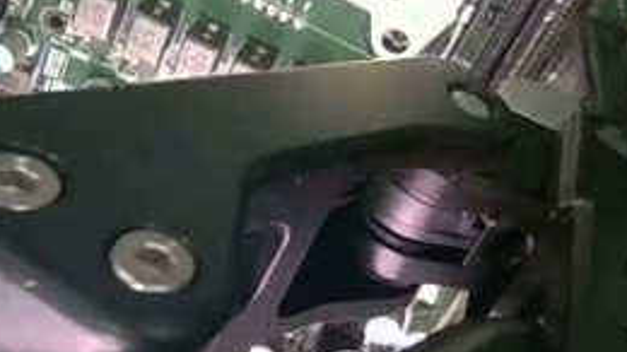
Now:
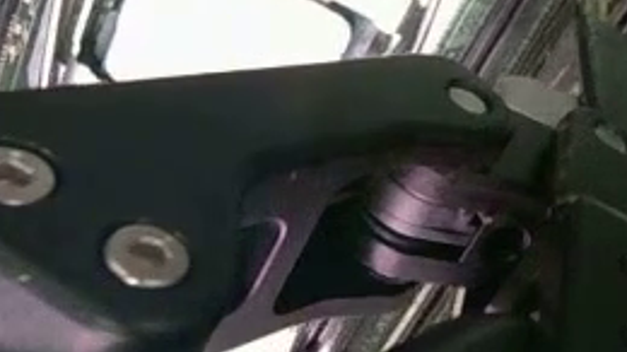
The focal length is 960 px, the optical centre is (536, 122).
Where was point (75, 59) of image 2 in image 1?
out of view
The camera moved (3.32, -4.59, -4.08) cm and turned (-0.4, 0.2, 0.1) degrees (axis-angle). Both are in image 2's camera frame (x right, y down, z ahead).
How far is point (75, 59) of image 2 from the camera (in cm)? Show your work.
In image 1: out of view, so can't triangulate
Estimated depth ≈ 20.1 cm
